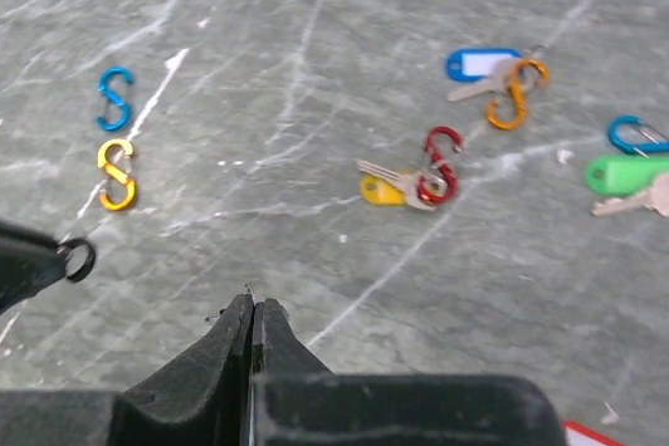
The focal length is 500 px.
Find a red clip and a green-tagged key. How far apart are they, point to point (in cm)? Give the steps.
Red clip: pixel (426, 194), depth ≈ 28.8 cm
Green-tagged key: pixel (611, 175), depth ≈ 27.8 cm
Offset across the image ≈ 10.4 cm
Depth offset = 28.8 − 27.8 = 1.0 cm
Straight-line distance = √(offset across the image² + depth offset²) = √(10.4² + 1.0²) = 10.4 cm
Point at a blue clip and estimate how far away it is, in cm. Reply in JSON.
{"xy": [117, 70], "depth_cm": 35.1}
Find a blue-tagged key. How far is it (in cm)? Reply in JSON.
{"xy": [472, 64], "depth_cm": 31.6}
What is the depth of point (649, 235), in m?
0.272
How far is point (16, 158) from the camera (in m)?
0.344
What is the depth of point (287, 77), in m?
0.336
